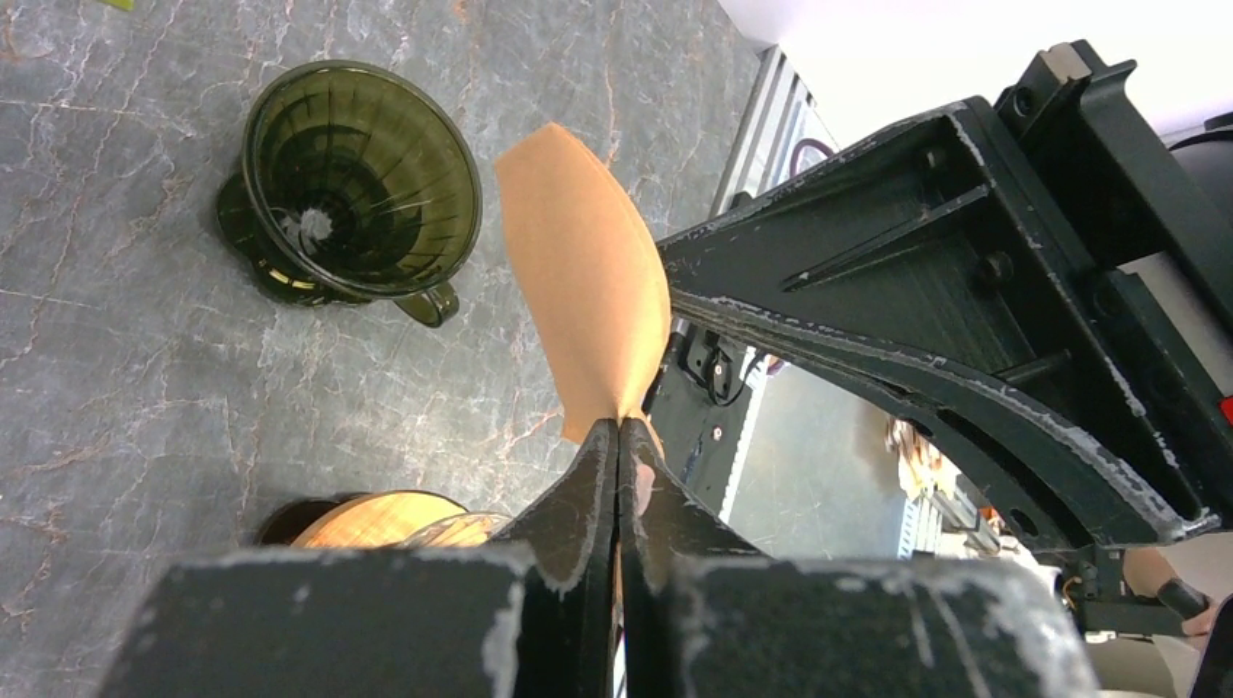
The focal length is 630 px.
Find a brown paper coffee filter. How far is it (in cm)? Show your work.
Position in the image: (583, 258)
Edge pixels: (525, 295), (657, 254)
Size in pixels = √((657 - 525)² + (295 - 254)²) = 138 px
Real size ≈ 3.4 cm
Distance = focal length · real size / size in pixels = 630 · 3.4 / 138 = 15.5 cm
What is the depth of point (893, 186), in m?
0.15
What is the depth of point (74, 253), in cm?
26.6
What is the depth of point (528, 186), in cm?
15.9
